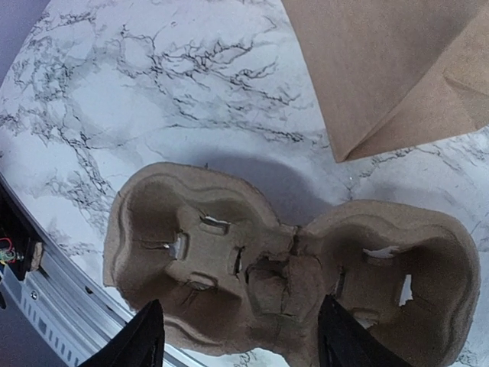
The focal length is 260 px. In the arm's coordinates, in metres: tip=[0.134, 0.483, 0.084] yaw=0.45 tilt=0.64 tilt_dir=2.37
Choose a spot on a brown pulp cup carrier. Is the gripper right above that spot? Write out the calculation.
Brown pulp cup carrier: pixel (234, 309)
Spot straight below the gripper: (254, 295)
Offset right in the picture: about -0.018 m
Offset up in the picture: about -0.019 m
Picture right, in the arm's axes = (cos(yaw), sin(yaw)) = (cos(0.45), sin(0.45)) = (0.900, 0.435)
Picture up, in the arm's axes = (-sin(yaw), cos(yaw)) = (-0.435, 0.900)
Move = offset right * picture right + offset up * picture up = -0.018 * (0.900, 0.435) + (-0.019) * (-0.435, 0.900) = (-0.008, -0.025) m
Goal = tip + move = (0.134, 0.483) + (-0.008, -0.025) = (0.126, 0.458) m
Length of the move = sqrt((-0.008)^2 + (-0.025)^2) = 0.026 m
Lined up (within 0.02 m)? 0.026 >= 0.02, so no
